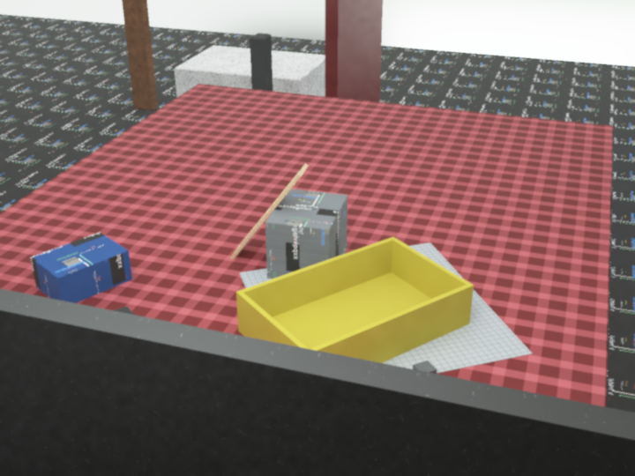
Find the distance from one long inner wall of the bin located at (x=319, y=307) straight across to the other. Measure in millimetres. 149 millimetres
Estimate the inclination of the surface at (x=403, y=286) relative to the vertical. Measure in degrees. 89 degrees
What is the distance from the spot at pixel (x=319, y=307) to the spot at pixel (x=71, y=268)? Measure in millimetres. 344 millimetres
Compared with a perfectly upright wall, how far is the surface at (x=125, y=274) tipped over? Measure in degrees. 0 degrees
